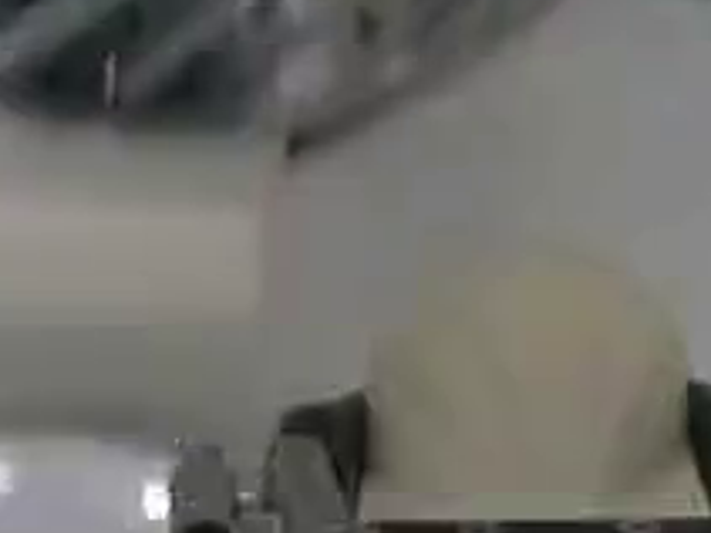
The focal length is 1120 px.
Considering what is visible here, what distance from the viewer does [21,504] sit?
1.380 ft

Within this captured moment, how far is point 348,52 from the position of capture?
1.067ft

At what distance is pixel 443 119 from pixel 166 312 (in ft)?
0.868

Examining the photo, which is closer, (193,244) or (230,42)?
(193,244)

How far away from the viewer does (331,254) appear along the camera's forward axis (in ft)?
1.573

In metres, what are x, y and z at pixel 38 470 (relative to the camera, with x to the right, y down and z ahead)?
(-0.111, 0.071, 0.421)

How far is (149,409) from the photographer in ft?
1.490

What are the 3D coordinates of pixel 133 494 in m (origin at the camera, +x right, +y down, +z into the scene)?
(-0.080, 0.082, 0.429)

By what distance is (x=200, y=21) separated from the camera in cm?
31.3

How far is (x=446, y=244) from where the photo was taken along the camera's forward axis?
1.622 ft

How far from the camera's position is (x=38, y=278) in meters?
0.248

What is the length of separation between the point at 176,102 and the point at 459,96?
218 mm

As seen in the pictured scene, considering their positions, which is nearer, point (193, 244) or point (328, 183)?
point (193, 244)

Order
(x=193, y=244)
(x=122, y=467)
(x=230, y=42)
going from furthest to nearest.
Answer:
(x=122, y=467) > (x=230, y=42) > (x=193, y=244)

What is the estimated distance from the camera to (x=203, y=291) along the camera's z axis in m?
0.261

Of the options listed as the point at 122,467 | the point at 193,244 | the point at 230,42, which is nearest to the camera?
the point at 193,244

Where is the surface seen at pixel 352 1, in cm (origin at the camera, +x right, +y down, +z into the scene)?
(-0.1, -7.8, 32.7)

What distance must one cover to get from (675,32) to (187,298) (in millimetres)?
363

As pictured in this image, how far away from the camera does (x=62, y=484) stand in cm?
42.4

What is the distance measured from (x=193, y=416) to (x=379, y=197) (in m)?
0.119

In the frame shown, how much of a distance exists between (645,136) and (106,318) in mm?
342

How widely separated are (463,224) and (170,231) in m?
0.259
